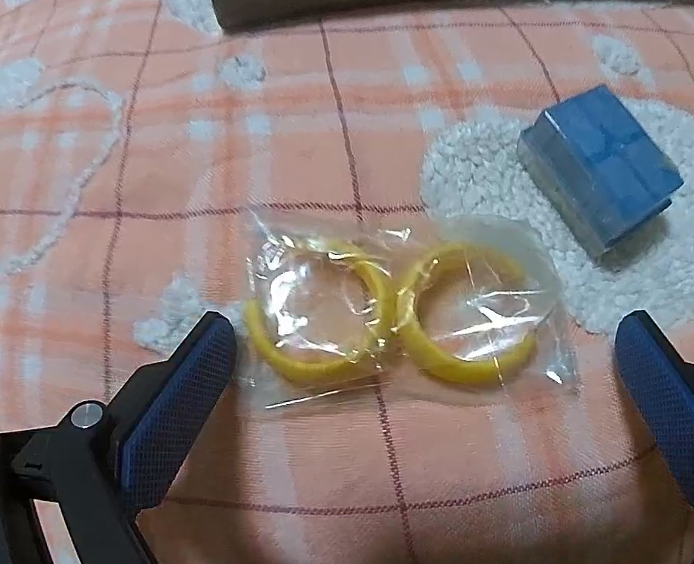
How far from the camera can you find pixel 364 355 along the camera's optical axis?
11.4 cm

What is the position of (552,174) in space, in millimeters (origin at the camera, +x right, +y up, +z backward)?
(59, 30, -125)

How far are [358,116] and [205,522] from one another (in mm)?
128

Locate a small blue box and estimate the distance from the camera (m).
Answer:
(602, 172), 0.109 m

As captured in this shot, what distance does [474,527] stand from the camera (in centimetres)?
10.3

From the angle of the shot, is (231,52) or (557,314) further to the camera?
(231,52)

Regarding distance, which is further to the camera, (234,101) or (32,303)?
(234,101)

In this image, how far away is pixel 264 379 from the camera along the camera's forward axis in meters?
0.12

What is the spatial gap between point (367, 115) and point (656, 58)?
126mm

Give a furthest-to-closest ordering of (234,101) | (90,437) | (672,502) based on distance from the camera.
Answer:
(234,101), (672,502), (90,437)

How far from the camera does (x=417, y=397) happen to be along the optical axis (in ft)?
0.38

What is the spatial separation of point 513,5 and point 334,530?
0.647ft

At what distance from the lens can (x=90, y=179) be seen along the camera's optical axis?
139 mm

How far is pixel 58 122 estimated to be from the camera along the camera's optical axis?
150mm

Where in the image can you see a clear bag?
(400, 306)

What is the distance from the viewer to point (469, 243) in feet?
0.41

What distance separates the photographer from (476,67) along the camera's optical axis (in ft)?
0.48

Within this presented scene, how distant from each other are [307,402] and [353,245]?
43mm

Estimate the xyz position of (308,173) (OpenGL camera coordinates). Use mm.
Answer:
(-12, 31, -136)
